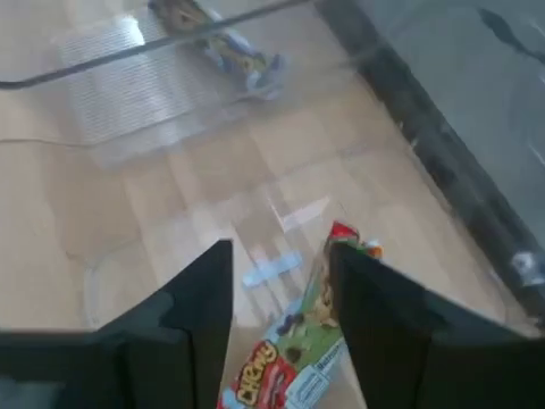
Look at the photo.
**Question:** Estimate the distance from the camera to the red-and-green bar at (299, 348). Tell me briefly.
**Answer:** 0.186 meters.

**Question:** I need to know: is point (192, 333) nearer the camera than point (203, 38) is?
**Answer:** yes

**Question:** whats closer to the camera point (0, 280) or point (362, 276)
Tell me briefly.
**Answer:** Should be point (362, 276).

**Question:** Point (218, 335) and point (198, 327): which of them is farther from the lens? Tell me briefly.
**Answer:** It's point (218, 335).

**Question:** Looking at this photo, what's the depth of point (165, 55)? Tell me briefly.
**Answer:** It's roughly 0.278 meters from the lens.

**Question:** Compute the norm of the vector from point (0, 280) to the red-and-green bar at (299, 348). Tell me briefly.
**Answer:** Roughly 0.178 meters.

